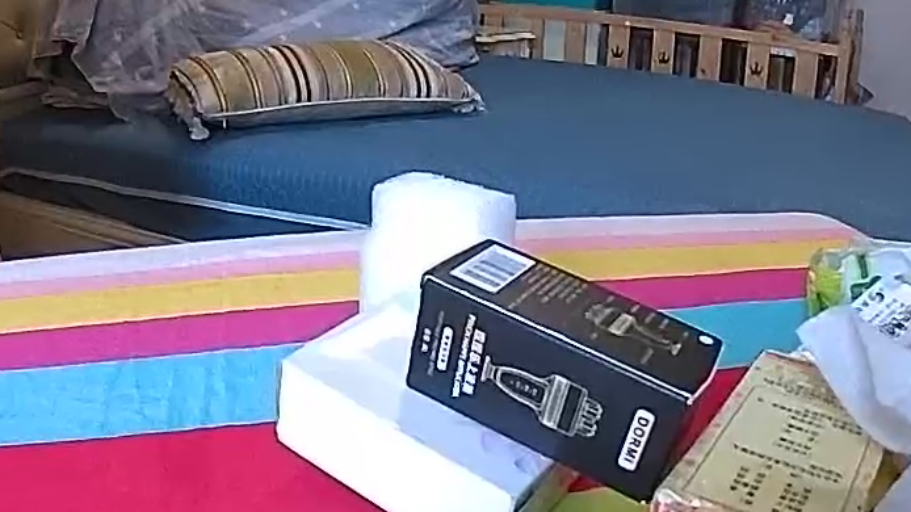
width of the black box at pixel x=546, y=356? I need it in millimetres.

52

Give the true size of the black box at pixel x=546, y=356 along its longest axis. I need it in millimetres.

82

Next, the distance between the black box at pixel x=546, y=356 and the white box at pixel x=466, y=487. I need it in millimetres.

44

